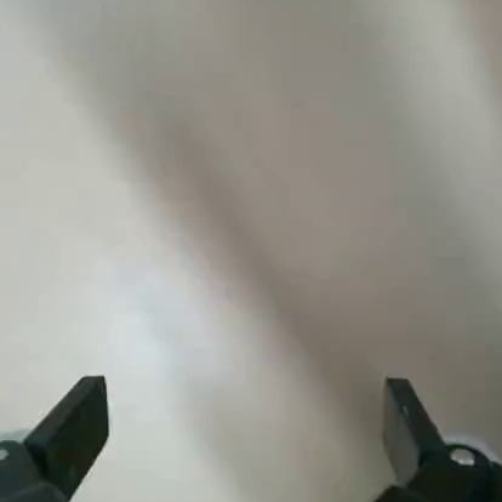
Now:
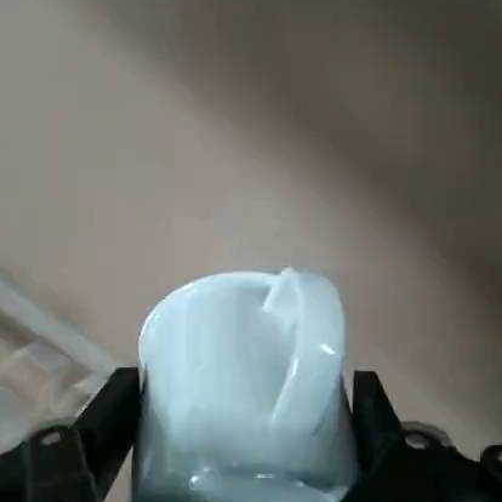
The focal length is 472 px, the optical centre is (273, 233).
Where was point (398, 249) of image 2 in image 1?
[277, 375]
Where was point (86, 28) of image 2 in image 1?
[43, 81]
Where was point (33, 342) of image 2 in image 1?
out of view
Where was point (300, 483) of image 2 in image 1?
out of view
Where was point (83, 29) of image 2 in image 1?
[39, 81]
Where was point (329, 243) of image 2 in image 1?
[214, 352]
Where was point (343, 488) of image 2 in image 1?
moved
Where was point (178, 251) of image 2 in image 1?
[59, 320]
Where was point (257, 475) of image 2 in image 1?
out of view
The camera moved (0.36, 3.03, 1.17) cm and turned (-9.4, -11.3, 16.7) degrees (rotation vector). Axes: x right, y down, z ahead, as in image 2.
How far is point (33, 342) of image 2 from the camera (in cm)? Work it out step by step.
Same point in image 1: out of view, so can't triangulate
Depth by eye: about 47.8 cm
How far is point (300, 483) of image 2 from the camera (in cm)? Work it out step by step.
Same point in image 1: out of view, so can't triangulate
Depth by eye: about 12.0 cm
